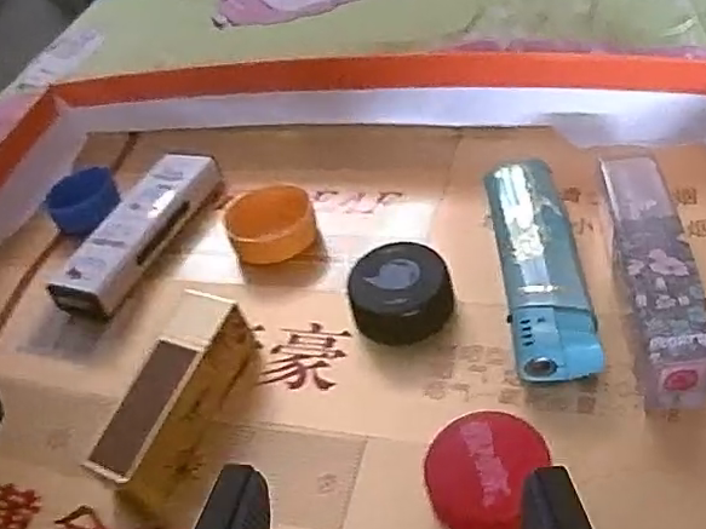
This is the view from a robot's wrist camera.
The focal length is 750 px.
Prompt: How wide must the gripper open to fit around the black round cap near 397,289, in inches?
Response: 1.1 in

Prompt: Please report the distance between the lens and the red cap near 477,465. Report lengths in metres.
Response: 0.165 m

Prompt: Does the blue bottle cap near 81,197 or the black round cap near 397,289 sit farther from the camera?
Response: The blue bottle cap

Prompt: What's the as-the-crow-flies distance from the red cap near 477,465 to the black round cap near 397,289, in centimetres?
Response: 5.9 cm

